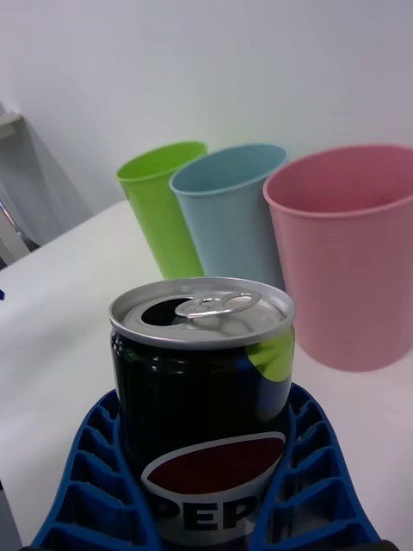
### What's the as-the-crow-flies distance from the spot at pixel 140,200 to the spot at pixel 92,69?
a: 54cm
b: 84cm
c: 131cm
a: 54cm

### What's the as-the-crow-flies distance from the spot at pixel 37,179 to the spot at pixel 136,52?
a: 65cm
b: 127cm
b: 127cm

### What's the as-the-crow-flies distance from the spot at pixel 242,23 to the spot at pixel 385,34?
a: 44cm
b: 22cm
b: 22cm

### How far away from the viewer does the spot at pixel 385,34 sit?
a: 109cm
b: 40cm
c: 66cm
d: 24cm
b: 40cm

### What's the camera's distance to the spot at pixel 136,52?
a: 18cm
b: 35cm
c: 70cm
c: 70cm

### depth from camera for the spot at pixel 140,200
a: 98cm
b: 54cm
b: 54cm

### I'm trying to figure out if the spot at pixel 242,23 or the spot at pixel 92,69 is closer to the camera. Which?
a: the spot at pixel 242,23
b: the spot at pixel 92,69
a: the spot at pixel 242,23

